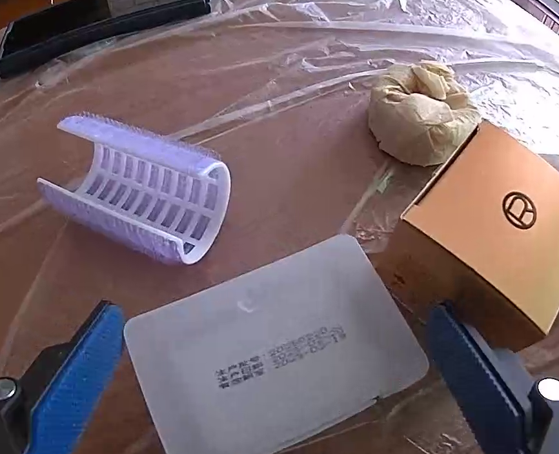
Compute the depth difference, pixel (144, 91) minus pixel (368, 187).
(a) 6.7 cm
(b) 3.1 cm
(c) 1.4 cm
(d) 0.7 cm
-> b
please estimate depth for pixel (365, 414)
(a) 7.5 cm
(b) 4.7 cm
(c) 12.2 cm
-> c
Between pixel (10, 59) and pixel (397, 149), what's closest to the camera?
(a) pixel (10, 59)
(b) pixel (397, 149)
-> b
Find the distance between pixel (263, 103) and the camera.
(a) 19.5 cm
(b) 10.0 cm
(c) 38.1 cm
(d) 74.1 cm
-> a
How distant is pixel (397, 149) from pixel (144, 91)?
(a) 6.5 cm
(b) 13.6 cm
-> b
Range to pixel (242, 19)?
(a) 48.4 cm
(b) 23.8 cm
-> b
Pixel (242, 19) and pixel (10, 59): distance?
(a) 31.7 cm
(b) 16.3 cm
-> b
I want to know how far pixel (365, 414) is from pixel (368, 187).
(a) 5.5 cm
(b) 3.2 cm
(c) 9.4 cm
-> c
